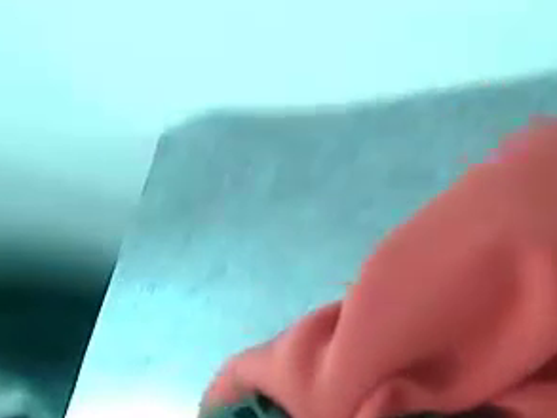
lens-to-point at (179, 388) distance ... 48.5 centimeters.
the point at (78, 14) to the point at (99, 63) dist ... 4.3 centimeters.
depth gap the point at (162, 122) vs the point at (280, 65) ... 8.7 centimeters.
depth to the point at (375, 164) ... 49.5 centimeters.
